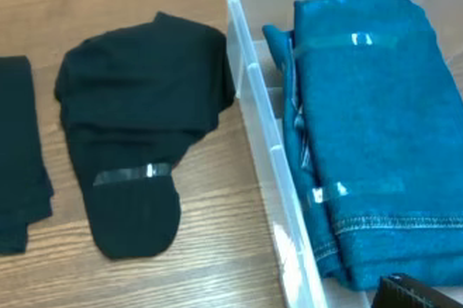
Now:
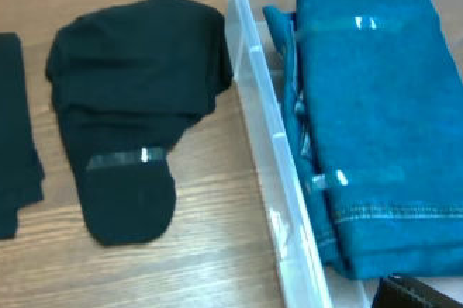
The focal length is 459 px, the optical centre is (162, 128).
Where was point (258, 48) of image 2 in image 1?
[255, 66]
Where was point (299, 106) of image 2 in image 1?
[298, 120]
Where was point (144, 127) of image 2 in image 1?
[149, 143]
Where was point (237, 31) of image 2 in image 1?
[236, 50]
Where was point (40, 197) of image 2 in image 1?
[49, 213]
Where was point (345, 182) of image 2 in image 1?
[345, 193]
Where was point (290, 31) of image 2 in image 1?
[289, 49]
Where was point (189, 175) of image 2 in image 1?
[193, 190]
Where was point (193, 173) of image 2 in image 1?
[197, 188]
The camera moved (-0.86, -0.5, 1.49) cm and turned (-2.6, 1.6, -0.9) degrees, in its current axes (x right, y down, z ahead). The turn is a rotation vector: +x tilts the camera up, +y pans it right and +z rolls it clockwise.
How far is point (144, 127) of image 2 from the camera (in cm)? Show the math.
Match in image 1: (149, 143)
Lens distortion: small
With the camera's turn undone = (149, 143) rotated by (2.6, -1.6, 0.9) degrees = (136, 122)
Disparity in x = 136 - 144 = -8 px, too small to triangulate
Depth ~ 46.5 cm
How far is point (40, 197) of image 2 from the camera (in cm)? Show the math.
Match in image 1: (49, 213)
Lens distortion: small
With the camera's turn undone = (49, 213) rotated by (2.6, -1.6, 0.9) degrees = (35, 190)
Disparity in y = 190 - 197 = -7 px, too small to triangulate
Depth ~ 44.7 cm
